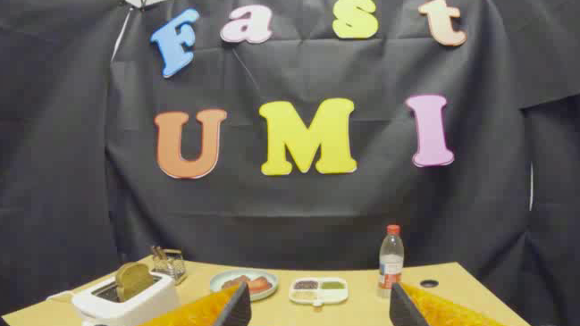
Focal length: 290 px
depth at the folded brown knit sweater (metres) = not in this picture
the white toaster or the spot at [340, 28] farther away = spot at [340, 28]
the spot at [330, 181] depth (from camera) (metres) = 1.047
